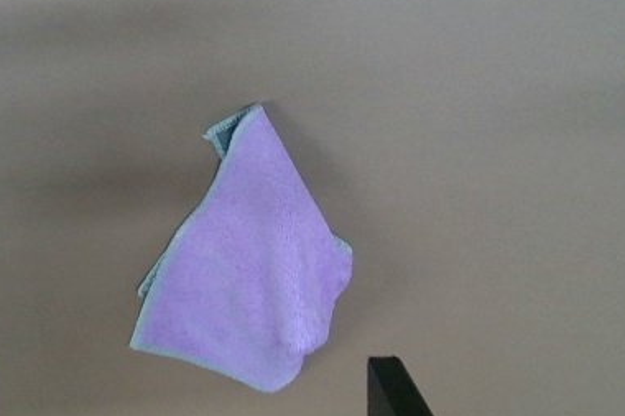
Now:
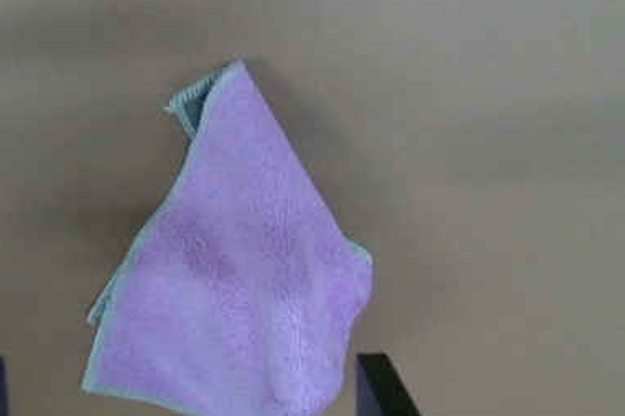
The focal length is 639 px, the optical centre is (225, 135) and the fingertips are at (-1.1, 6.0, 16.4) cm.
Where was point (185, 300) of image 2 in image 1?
[213, 277]
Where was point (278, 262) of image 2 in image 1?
[285, 248]
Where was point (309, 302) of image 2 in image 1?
[305, 276]
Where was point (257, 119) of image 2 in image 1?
[271, 147]
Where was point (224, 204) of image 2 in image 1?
[245, 207]
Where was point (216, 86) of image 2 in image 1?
[242, 122]
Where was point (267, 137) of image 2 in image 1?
[278, 160]
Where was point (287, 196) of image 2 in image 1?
[291, 202]
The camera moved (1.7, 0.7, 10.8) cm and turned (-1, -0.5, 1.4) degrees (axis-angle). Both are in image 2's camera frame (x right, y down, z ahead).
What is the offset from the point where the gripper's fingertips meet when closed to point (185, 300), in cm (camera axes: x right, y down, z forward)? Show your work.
In image 1: (213, 277)
Lens distortion: small
Without the rotation = (213, 277) rotated by (1, 0.5, -1.4) degrees = (222, 266)
Shift in x = 222 - 185 = 37 px
Pixels from centre = 222 - 225 = -3 px
Depth = (focal length * move right - pixels from centre * move ahead) / shift = (639 * 1.7 - (-3) * 10.8) / 37 = (1086.3 - (-32.4)) / 37 = 1118.7 / 37 = 30.2 cm
Right of the camera = (x - centre x) * depth / focal length = (185 - 225) * 30.2 / 639 = -1.9 cm
Down from the camera = (y - centre y) * depth / focal length = (300 - 135) * 30.2 / 639 = 7.8 cm
Offset = (right, down, depth) - fingertips = (-1.9, 7.8, 30.2) - (-1.1, 6.0, 16.4) = (-0.8, 1.8, 13.8) cm
Between the fingers? no
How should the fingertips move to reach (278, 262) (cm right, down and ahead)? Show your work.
In image 1: (285, 248)
Lens distortion: small, but the parallax is too slight for a reliable depth
Depth: about 28.5 cm
Right of the camera = (x - centre x) * depth / focal length = (278 - 225) * 28.5 / 639 = 2.4 cm
Down from the camera = (y - centre y) * depth / focal length = (262 - 135) * 28.5 / 639 = 5.7 cm
Offset = (right, down, depth) - fingertips = (2.4, 5.7, 28.5) - (-1.1, 6.0, 16.4) = (3.5, -0.3, 12.1) cm
Between the fingers? no
